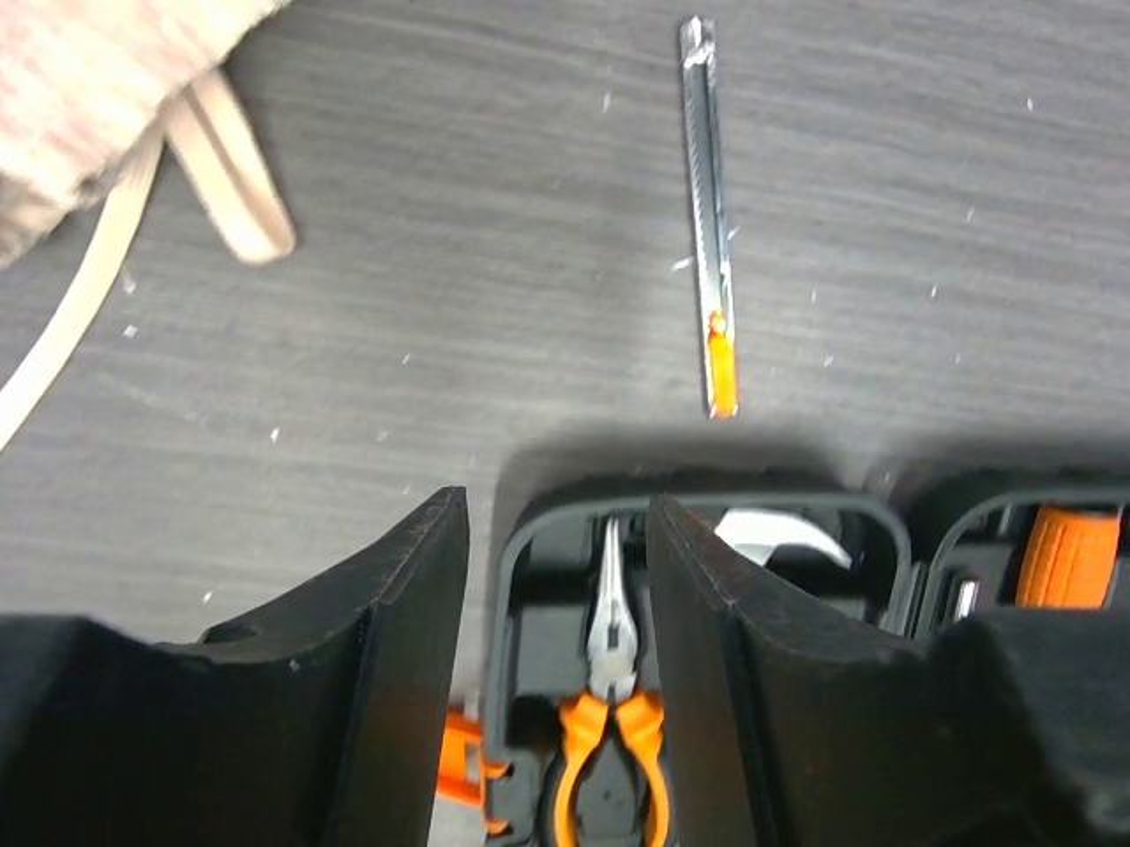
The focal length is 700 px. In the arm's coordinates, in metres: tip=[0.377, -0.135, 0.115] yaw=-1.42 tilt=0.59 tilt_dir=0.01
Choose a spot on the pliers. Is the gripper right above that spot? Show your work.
Pliers: at (613, 639)
Going straight down, the gripper lands at: (532, 392)
Offset right in the image ≈ 0.027 m
Offset up in the image ≈ -0.086 m
Image right, in the arm's axes = (cos(yaw), sin(yaw)) = (cos(-1.42), sin(-1.42)) = (0.150, -0.989)
Image up, in the arm's axes = (-sin(yaw), cos(yaw)) = (0.989, 0.150)
Move = offset right × image right + offset up × image up = 0.027 × (0.150, -0.989) + (-0.086) × (0.989, 0.150) = (-0.081, -0.040) m
Goal = tip + move = (0.377, -0.135) + (-0.081, -0.040) = (0.296, -0.175) m
Length of the move = √((-0.081)² + (-0.040)²) = 0.090 m
Lined up (within 0.02 m)? 0.090 ≥ 0.02, so no
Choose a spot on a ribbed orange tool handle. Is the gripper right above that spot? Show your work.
Ribbed orange tool handle: at (1072, 546)
Going straight down, the gripper lands at: (532, 392)
Offset right in the image ≈ 0.192 m
Offset up in the image ≈ -0.050 m
Image right, in the arm's axes = (cos(yaw), sin(yaw)) = (cos(-1.42), sin(-1.42)) = (0.150, -0.989)
Image up, in the arm's axes = (-sin(yaw), cos(yaw)) = (0.989, 0.150)
Move = offset right × image right + offset up × image up = 0.192 × (0.150, -0.989) + (-0.050) × (0.989, 0.150) = (-0.021, -0.197) m
Goal = tip + move = (0.377, -0.135) + (-0.021, -0.197) = (0.356, -0.332) m
Length of the move = √((-0.021)² + (-0.197)²) = 0.198 m
Lined up (within 0.02 m)? 0.198 ≥ 0.02, so no
